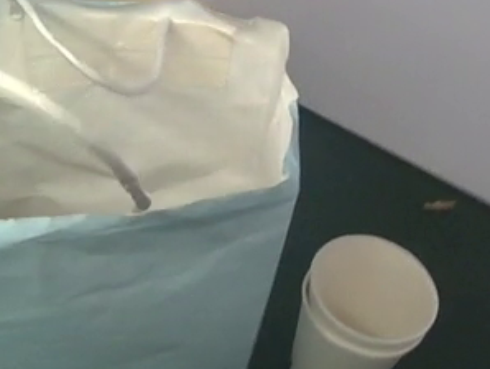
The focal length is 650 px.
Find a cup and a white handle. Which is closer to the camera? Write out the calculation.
Cup: at (370, 297), depth ≈ 48.2 cm
White handle: at (12, 89), depth ≈ 31.4 cm
Compare the depths: 31.4 < 48.2
Answer: white handle
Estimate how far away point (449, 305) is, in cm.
59.5
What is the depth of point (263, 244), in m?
0.29
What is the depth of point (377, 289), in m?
0.47
